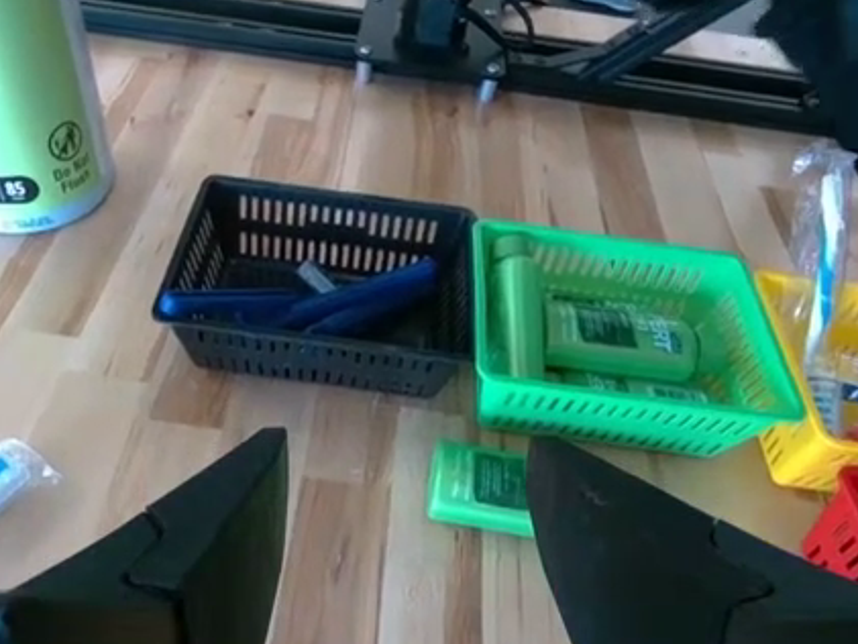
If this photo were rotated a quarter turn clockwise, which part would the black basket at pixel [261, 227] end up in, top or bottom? Top
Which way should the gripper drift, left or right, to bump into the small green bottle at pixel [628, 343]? Right
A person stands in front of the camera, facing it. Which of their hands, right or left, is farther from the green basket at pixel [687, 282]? Right
